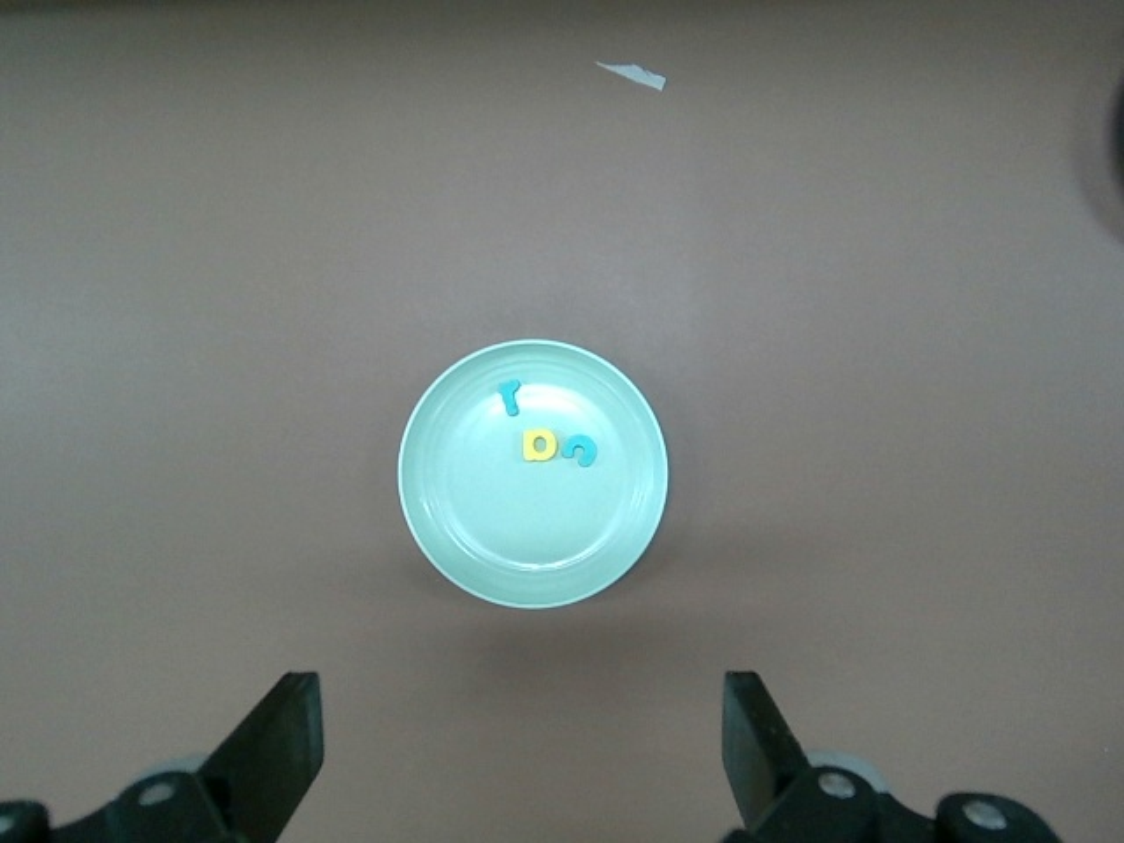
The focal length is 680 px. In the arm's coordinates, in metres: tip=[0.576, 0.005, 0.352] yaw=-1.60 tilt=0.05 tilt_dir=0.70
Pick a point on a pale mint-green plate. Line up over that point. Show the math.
Pale mint-green plate: pixel (533, 534)
Spot straight below the gripper: (569, 486)
Offset right in the picture: about -0.029 m
Offset up in the picture: about -0.037 m
Picture right, in the arm's axes = (cos(yaw), sin(yaw)) = (cos(-1.60), sin(-1.60)) = (-0.029, -1.000)
Picture up, in the arm's axes = (-sin(yaw), cos(yaw)) = (1.000, -0.029)
Move = offset right * picture right + offset up * picture up = -0.029 * (-0.029, -1.000) + (-0.037) * (1.000, -0.029) = (-0.036, 0.030) m
New position = tip + move = (0.576, 0.005) + (-0.036, 0.030) = (0.540, 0.035) m
Length of the move = sqrt((-0.036)^2 + 0.030^2) = 0.047 m
Already lined up (within 0.02 m)? 0.047 >= 0.02, so no
